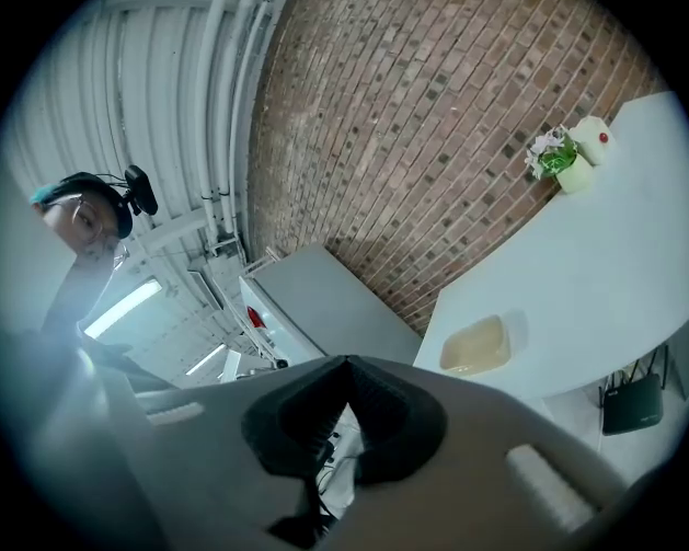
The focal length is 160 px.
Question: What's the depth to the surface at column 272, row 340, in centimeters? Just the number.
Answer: 97.2

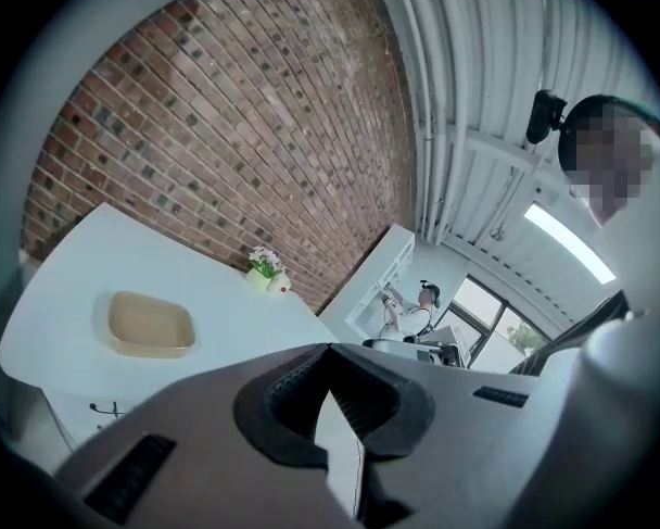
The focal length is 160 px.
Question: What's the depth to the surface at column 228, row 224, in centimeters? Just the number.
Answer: 63.9

